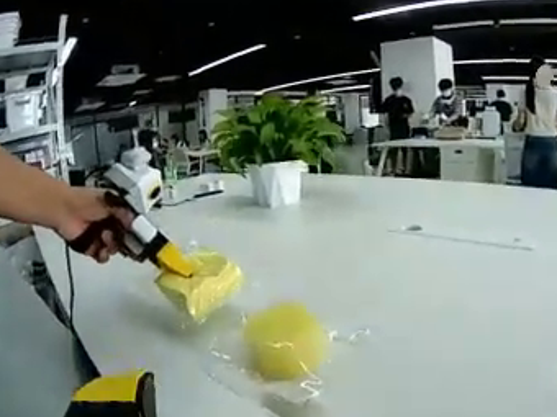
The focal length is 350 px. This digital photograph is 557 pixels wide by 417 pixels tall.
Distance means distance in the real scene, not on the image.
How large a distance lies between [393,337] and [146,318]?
32.4 cm

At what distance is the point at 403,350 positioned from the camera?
0.980 feet

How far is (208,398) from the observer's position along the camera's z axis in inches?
10.76

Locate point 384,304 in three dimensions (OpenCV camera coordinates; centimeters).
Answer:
(12.5, 11.7, 39.1)

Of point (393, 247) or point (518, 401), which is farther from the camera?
point (393, 247)

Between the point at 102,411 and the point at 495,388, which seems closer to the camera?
the point at 102,411

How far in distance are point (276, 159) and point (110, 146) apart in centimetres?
564.6

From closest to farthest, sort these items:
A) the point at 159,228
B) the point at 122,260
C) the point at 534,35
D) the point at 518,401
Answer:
the point at 518,401
the point at 122,260
the point at 159,228
the point at 534,35

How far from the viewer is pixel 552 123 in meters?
1.966

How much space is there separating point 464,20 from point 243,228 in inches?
203.21

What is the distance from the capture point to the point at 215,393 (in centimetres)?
28.0

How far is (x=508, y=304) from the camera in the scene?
32.7cm

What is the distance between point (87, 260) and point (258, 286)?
1.600ft

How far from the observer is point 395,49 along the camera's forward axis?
16.703 feet

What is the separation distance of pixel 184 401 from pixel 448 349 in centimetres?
25.4

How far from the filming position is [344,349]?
0.319 meters

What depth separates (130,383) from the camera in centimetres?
9.7

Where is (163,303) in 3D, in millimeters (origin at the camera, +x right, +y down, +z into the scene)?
(-175, 134, 478)

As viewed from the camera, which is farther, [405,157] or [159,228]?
[405,157]

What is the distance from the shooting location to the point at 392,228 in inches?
27.06

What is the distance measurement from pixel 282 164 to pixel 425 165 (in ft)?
11.551

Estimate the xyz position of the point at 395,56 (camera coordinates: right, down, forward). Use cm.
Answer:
(181.9, -257.1, 511.7)

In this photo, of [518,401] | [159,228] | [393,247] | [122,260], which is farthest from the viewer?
[159,228]
